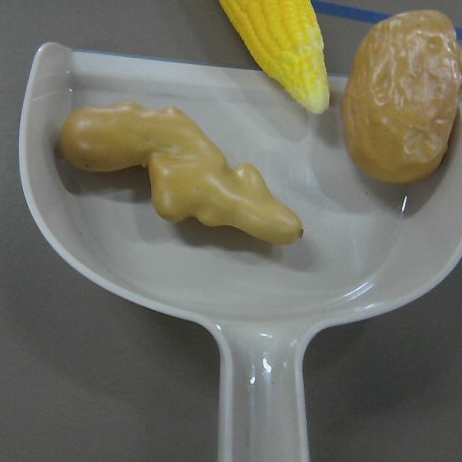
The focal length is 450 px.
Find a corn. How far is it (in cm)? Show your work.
Location: (280, 34)
Endpoints: (258, 64), (319, 25)
Size in pixels = sqrt((319 - 258)^2 + (64 - 25)^2) = 72 px
Real size: about 3.9 cm
Distance = focal length * real size / size in pixels = 450 * 3.9 / 72 = 24.4 cm
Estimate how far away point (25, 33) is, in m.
0.270
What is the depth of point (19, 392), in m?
0.215
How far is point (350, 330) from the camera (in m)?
0.239
